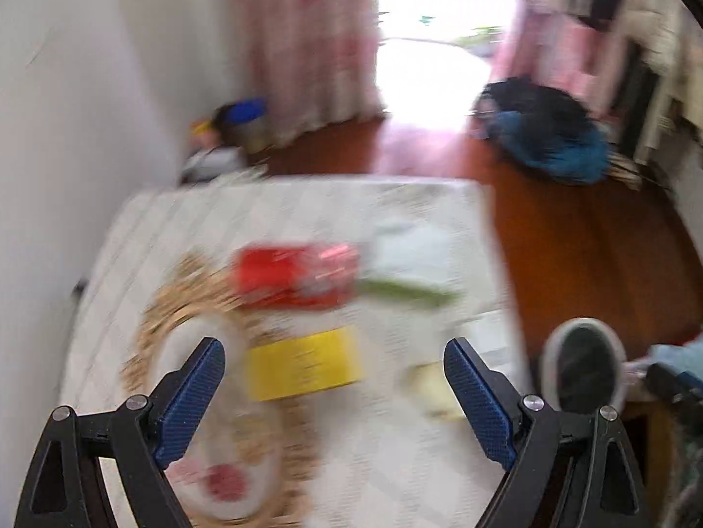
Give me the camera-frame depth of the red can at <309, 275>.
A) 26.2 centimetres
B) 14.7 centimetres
A) 26.2 centimetres

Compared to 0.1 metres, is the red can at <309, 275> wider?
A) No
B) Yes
A) No

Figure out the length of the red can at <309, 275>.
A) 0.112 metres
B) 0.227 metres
A) 0.112 metres

